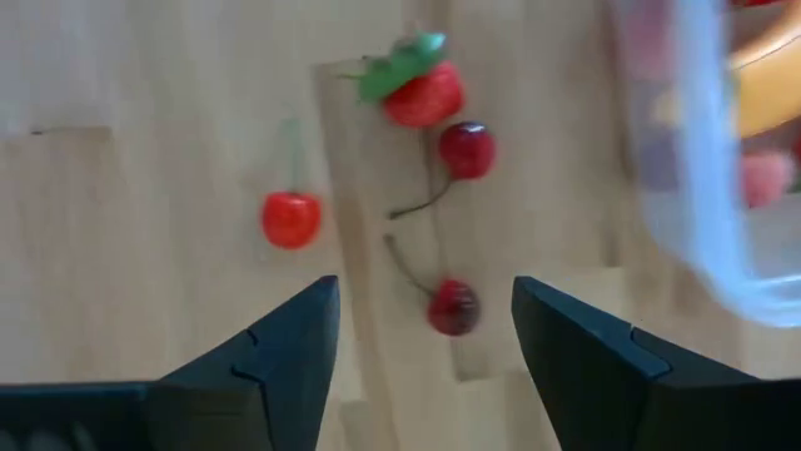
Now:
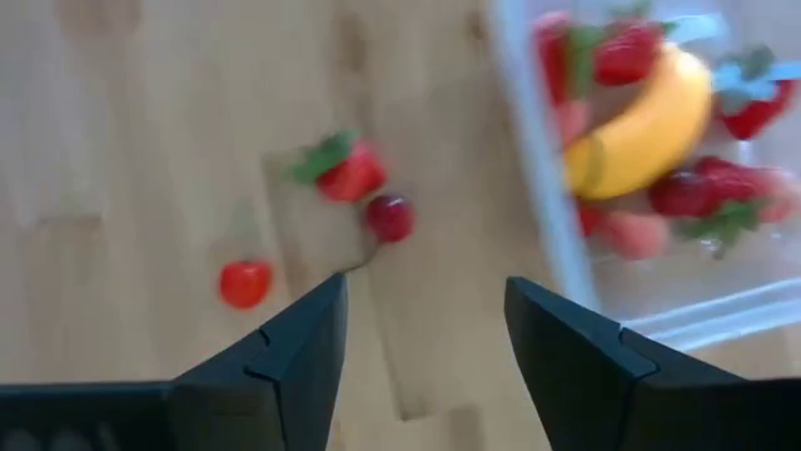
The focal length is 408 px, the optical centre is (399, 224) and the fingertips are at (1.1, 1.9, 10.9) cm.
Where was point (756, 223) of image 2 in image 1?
out of view
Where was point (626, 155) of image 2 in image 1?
[764, 89]
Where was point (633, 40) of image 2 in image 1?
out of view
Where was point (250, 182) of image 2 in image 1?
[299, 97]
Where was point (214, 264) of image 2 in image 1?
[253, 195]
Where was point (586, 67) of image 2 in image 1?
out of view
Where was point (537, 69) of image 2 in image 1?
out of view
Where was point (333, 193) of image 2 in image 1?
[400, 117]
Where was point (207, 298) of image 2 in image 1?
[244, 234]
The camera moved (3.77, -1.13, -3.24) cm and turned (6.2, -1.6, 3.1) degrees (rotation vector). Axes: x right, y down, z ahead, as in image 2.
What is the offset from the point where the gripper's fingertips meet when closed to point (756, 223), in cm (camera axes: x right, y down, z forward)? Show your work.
Match in image 1: out of view, so can't triangulate
Depth by eye ≈ 20.2 cm
Right of the camera ≈ 18.0 cm
Down from the camera ≈ 0.0 cm
Offset = (right, down, depth) − fingertips = (18.0, 0.0, 20.2) − (1.1, 1.9, 10.9) = (16.9, -1.9, 9.3) cm
Between the fingers? no
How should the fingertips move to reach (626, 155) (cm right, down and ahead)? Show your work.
Match in image 1: (764, 89)
Lens distortion: small
With the camera's turn undone = (764, 89) rotated by (-6.2, 1.6, -3.1) degrees = (766, 114)
Parallax in x = 766 − 626 = 140 px
Pixels from centre = 766 − 399 = 367 px
Depth = (focal length × move right − pixels from centre × move ahead) ÷ parallax = (408 × 3.77 − 367 × (-3.24)) ÷ 140 = (1538.16 − (-1189.08)) ÷ 140 = 2727.24 ÷ 140 = 19.5 cm
Right of the camera ≈ 11.0 cm
Down from the camera ≈ -3.3 cm
Offset = (right, down, depth) − fingertips = (11.0, -3.3, 19.5) − (1.1, 1.9, 10.9) = (9.9, -5.2, 8.6) cm
Between the fingers? no
